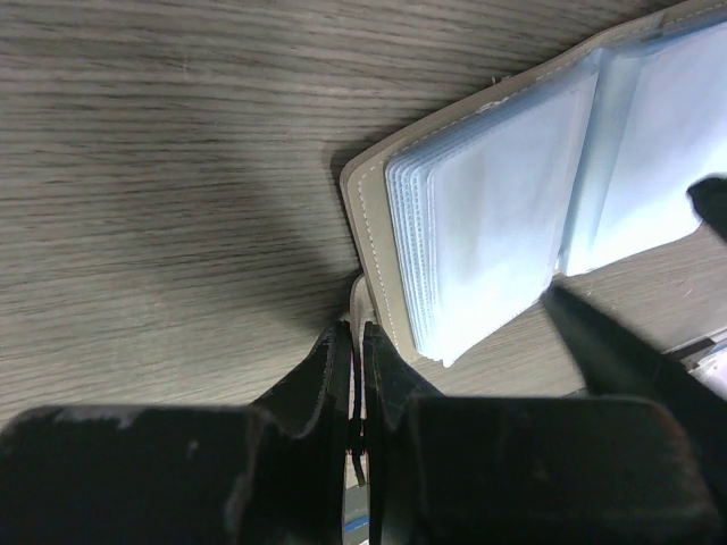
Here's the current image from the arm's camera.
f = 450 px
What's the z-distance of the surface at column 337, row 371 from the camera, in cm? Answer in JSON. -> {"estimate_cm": 9.9}
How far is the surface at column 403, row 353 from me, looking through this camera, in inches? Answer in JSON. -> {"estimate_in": 6.6}
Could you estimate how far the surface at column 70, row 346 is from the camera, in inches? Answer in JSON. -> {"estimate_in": 4.1}
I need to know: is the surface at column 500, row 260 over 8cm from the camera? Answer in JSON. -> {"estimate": true}
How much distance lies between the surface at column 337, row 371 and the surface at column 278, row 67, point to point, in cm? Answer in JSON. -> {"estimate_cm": 6.4}
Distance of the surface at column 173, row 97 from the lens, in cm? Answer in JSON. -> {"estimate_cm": 8.1}
